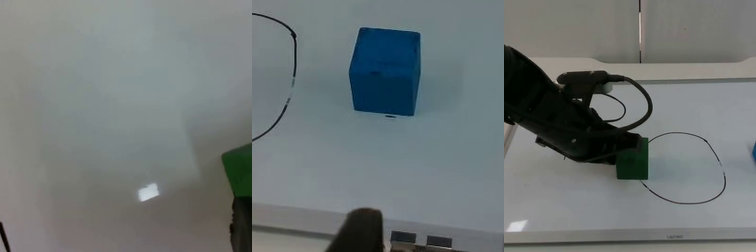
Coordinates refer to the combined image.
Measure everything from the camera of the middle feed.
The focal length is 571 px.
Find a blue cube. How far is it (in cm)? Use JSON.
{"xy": [385, 71], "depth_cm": 43.0}
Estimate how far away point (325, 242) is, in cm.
40.3
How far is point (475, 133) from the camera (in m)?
0.452
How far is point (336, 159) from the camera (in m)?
0.441
